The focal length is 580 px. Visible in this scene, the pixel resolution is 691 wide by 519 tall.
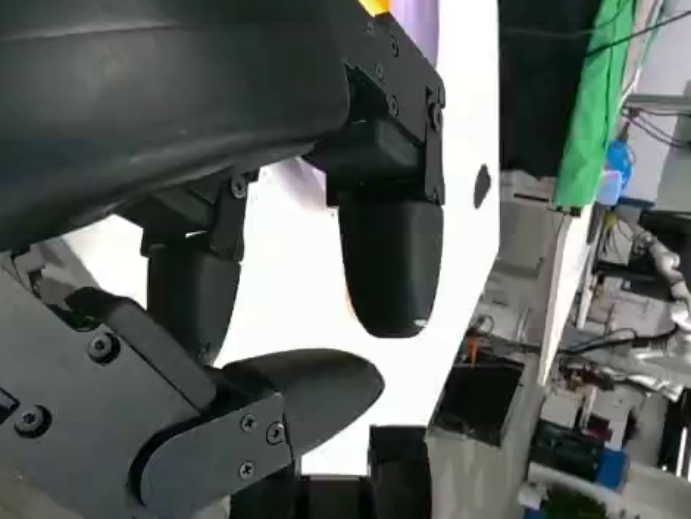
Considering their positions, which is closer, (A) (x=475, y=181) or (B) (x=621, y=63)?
(A) (x=475, y=181)

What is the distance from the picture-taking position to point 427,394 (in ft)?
2.326

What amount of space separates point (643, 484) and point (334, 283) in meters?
5.115

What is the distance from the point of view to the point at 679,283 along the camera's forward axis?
205.2 cm

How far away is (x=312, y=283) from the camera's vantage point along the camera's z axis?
0.398 m

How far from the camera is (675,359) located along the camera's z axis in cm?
211.3

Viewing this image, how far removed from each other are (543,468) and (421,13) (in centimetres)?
515.6

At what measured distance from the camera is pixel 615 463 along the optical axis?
15.344ft

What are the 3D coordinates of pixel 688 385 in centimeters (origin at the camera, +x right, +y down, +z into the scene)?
(131.8, 48.7, 215.9)

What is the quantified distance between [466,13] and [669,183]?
1046 mm

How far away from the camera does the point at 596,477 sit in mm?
4690

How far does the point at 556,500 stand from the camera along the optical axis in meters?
4.774

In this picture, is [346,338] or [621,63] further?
[621,63]

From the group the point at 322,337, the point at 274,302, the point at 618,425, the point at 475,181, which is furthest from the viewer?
the point at 618,425

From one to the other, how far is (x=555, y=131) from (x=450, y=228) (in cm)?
44.8

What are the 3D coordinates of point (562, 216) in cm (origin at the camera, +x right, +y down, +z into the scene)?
(41.3, -8.1, 109.8)

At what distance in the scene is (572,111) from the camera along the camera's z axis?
0.940 metres

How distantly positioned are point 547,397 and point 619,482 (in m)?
0.897

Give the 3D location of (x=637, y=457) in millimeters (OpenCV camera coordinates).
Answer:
(2422, 1654, 4657)

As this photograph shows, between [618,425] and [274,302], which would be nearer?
[274,302]

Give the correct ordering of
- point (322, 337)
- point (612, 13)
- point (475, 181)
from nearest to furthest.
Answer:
point (322, 337)
point (475, 181)
point (612, 13)

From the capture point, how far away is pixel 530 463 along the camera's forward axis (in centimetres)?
514.8

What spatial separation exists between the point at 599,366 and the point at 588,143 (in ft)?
5.477
